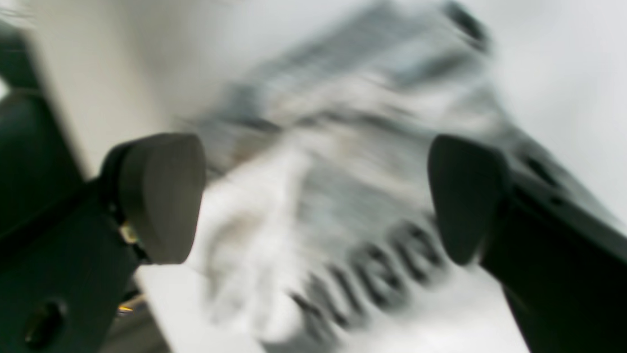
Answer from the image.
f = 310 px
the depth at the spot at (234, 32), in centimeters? approx. 25.8 cm
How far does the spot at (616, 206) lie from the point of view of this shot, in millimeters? approx. 193 mm
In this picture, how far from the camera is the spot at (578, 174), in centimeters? approx. 19.9 cm
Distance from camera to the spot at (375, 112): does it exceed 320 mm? no
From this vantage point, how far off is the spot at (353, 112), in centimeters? approx. 23.0 cm
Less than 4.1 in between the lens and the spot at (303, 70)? no
